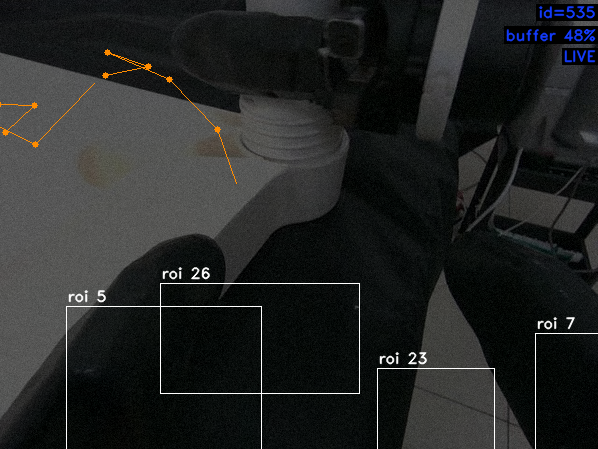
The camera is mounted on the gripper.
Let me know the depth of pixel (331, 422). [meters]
around 0.143 m

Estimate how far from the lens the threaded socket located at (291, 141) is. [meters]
around 0.170 m

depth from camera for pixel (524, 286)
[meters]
around 0.071 m

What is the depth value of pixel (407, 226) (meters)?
around 0.224 m

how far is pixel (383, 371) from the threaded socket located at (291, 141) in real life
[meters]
around 0.107 m

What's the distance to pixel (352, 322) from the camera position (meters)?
around 0.175 m

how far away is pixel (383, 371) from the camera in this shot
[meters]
around 0.160 m

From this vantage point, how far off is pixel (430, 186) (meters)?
around 0.246 m

